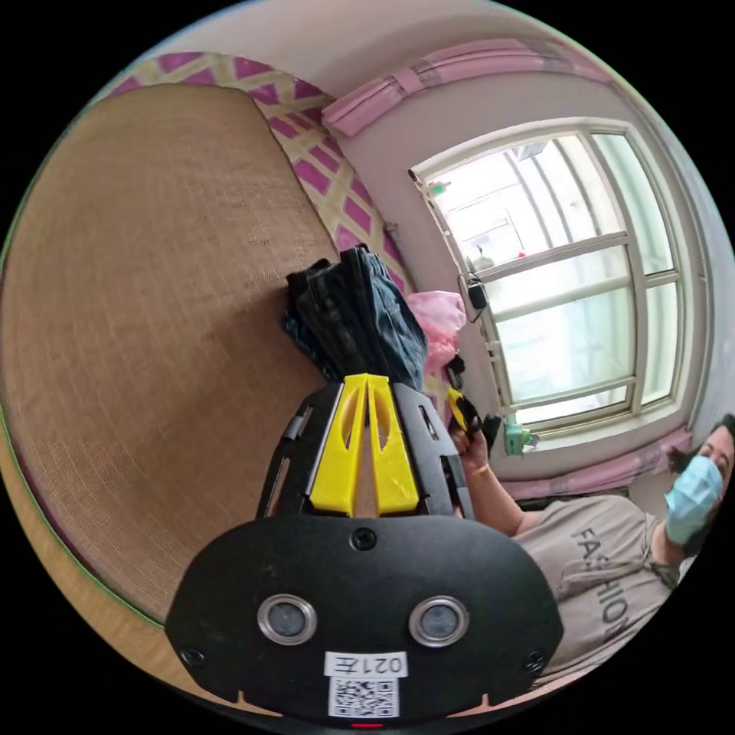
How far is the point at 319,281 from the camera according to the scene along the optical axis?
45.3 centimetres

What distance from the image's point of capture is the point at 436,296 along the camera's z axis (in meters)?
0.844
